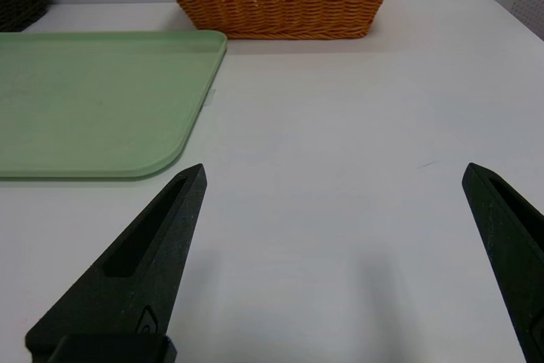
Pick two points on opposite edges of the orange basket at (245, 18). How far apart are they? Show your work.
Actual span ≈ 22.7 cm
Edges: (191, 19), (372, 19)
Apparent span = 372 - 191 = 181 px
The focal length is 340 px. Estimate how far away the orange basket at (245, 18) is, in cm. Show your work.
Depth = focal length · actual span / apparent span = 340 · 22.7 / 181 = 42.6 cm
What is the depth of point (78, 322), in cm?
6.6
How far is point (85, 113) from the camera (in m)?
0.322
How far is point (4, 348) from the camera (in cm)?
17.4
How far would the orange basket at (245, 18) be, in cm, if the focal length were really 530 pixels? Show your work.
Depth = focal length · actual span / apparent span = 530 · 22.7 / 181 = 66.5 cm
